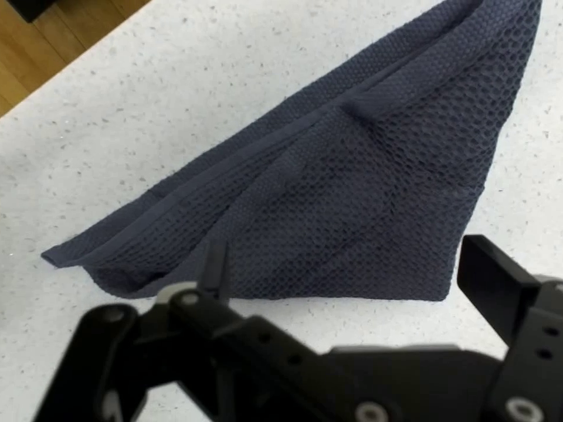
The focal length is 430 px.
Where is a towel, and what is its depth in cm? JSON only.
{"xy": [331, 223], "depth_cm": 28.0}
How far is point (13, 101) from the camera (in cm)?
105.3
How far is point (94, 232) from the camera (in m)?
0.27
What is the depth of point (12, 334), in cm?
29.7
